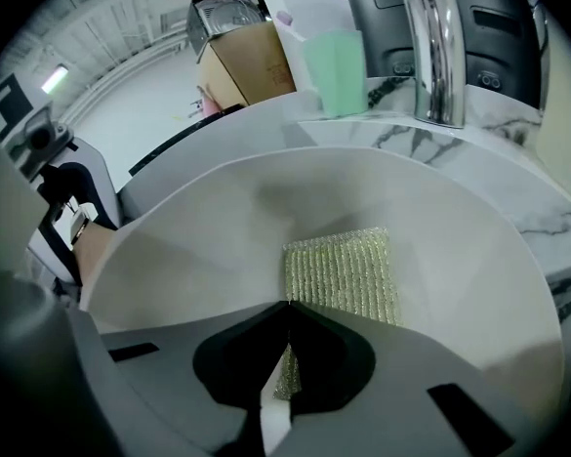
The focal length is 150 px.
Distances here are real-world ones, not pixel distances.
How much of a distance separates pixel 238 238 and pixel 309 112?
0.745 feet

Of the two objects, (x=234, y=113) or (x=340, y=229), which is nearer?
(x=340, y=229)

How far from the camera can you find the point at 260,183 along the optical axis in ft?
0.379

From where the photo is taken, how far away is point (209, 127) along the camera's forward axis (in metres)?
0.156

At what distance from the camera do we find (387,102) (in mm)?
124

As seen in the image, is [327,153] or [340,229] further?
[340,229]

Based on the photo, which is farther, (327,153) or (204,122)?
(204,122)

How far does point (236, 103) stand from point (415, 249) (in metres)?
0.733

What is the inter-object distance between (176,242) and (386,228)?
17.6cm

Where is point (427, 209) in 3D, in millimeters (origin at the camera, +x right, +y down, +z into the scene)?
(110, -15, 87)

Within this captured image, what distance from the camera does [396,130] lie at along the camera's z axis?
0.089 meters

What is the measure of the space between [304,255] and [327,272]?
26 mm

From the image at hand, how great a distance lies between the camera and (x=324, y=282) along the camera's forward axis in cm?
12.0

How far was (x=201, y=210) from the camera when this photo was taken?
0.344ft

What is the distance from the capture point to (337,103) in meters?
0.133

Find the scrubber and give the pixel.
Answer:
(340,271)

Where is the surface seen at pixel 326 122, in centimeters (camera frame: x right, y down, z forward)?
(4.5, -11.9, 14.1)

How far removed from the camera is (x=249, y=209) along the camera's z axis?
0.399ft
